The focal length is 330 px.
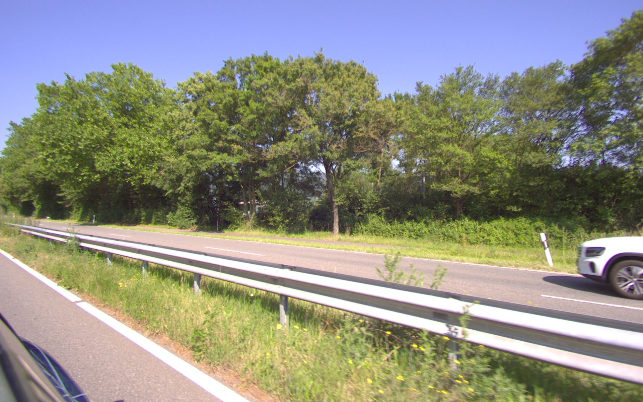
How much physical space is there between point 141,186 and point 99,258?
3022cm

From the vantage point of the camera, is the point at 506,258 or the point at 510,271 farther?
the point at 506,258

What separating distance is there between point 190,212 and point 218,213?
2.95 m

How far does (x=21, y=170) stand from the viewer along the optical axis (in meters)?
55.7

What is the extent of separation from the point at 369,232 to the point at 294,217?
22.1ft

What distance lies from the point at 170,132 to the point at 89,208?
93.9 ft

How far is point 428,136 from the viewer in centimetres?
2159

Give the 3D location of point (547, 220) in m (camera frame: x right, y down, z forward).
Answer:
(14.02, 1.24, 20.32)

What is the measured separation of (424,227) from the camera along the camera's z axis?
80.0 feet

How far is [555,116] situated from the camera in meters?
20.0

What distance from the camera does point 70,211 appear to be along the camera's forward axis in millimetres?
58902

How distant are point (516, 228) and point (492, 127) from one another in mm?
8397

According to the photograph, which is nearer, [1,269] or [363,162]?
[1,269]

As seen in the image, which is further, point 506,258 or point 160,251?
point 160,251

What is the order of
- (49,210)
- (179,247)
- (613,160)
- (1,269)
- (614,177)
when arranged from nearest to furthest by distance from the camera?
(1,269) < (179,247) < (614,177) < (613,160) < (49,210)

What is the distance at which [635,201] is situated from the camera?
18172 millimetres

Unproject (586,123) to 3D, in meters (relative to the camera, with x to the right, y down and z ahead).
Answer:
(15.91, -4.39, 19.70)

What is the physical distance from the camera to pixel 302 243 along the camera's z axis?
1945 centimetres

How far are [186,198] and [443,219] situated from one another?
22.7 meters

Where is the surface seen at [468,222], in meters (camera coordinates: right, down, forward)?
(10.42, 1.50, 22.99)

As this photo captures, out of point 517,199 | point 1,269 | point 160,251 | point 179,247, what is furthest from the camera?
point 517,199

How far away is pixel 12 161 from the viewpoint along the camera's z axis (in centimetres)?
6169

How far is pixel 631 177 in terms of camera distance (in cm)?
1968
